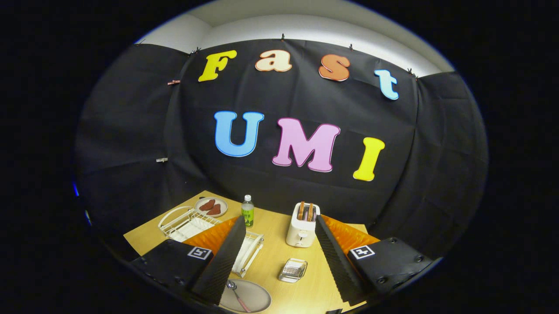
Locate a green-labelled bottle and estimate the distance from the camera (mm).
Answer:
(247,211), 603 mm

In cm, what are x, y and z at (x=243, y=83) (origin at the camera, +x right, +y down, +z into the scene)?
(-25.2, -57.9, 74.8)

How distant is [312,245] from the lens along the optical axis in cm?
55.2

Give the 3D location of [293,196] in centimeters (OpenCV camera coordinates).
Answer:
(6.3, 25.0, 88.5)

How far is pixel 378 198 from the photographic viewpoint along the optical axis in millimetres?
833

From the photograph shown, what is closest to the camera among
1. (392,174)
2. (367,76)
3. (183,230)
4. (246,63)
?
(183,230)

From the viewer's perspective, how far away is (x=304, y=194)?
87.4cm

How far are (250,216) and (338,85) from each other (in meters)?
0.955

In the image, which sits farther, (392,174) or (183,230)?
(392,174)

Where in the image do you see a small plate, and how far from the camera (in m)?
(211,206), 0.728 m

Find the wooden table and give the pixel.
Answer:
(273,235)

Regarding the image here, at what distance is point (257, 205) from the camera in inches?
36.61

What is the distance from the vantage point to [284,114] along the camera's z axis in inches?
30.56

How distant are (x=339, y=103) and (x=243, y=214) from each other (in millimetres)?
848

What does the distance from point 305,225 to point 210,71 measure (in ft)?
4.117

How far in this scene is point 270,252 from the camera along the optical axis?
48.8cm

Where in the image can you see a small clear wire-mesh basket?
[293, 270]

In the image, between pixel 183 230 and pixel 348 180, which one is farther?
pixel 348 180

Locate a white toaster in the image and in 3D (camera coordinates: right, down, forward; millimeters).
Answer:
[301,227], at (73, 288, 500)

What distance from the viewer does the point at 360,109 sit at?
0.710 m

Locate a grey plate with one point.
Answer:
(251, 297)

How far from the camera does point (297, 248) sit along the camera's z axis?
52.7cm

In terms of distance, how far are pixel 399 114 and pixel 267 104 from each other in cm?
88.0
